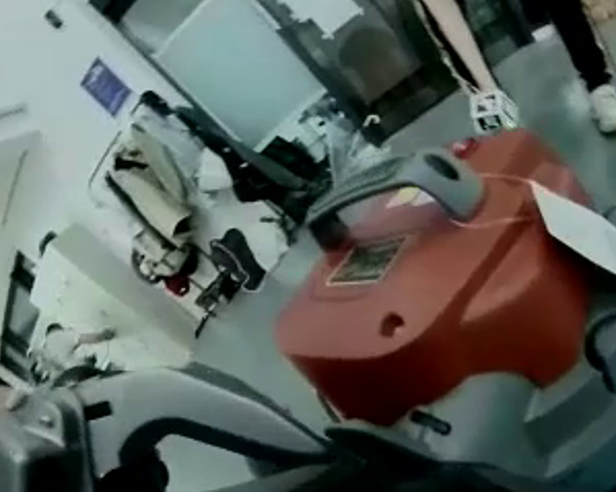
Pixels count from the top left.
Operator: If you measured straight from the surface at (229, 266) to the surface at (375, 126) with a ruler, what would you get, in cm? Format: JSON
Robot: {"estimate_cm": 154}
Operator: In three-dimensional space, how far apart are the surface at (217, 108) and the surface at (139, 155), in cm? Format: JSON
Robot: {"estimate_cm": 76}
Operator: How far is the surface at (270, 211) from the surface at (217, 208), in cm? Format: JSON
Robot: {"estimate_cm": 41}
Operator: What's the distance from my viewpoint to the surface at (375, 126), in cm? Format: JSON
Robot: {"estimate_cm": 244}
Operator: What's the depth to the surface at (217, 208), in cm? Format: JSON
Robot: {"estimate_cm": 242}
Operator: Determine whether the surface at (139, 155) is positioned at a distance of less than 100cm from the camera. Format: JSON
Robot: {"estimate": false}
Operator: How far does the surface at (497, 46) lie from the point of view of this shot, in cm? Format: JSON
Robot: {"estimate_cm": 216}
Operator: what is distance of the surface at (270, 211) to the camera
Measure in cm. Format: JSON
Robot: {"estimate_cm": 258}
